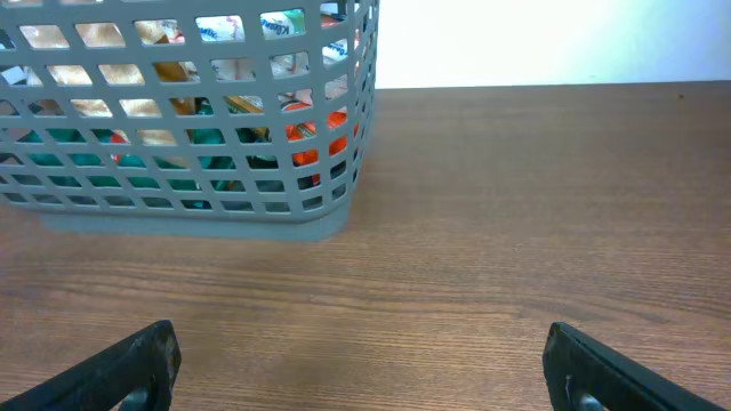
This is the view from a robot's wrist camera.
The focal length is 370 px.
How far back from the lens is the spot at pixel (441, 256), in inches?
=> approx. 12.4 inches
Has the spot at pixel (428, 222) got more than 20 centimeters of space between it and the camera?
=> yes
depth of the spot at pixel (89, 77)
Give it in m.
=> approx. 0.223 meters
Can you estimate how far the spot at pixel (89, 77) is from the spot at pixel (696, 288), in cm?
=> approx. 44.0 centimeters
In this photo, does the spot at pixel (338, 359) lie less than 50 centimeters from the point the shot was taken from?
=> yes
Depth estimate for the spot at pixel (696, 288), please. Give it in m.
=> approx. 0.273 meters
